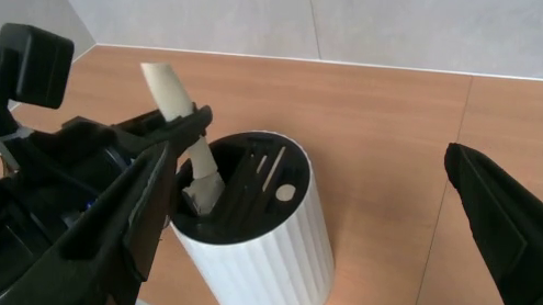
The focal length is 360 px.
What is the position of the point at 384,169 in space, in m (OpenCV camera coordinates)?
(0.186, 0.029, 0.581)

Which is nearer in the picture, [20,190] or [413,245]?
[20,190]

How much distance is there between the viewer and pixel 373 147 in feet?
2.041

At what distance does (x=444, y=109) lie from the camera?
24.43 inches

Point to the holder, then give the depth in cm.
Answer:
[256, 251], 32.4 cm

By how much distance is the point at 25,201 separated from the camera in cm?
24.7

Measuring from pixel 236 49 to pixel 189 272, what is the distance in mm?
528

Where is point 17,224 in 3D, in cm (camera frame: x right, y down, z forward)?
(-17.1, 4.8, 24.6)

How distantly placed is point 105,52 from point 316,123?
74.0 centimetres

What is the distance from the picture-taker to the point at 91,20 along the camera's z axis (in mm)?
1054

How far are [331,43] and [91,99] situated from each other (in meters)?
0.678

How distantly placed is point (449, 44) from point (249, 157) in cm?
44.3

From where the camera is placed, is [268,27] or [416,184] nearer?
[416,184]

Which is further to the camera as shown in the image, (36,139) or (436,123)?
(436,123)

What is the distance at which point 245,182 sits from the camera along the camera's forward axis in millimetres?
357

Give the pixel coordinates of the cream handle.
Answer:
(167,90)

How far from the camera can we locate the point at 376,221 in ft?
1.702

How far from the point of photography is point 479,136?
0.576 metres

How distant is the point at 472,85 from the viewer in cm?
61.9
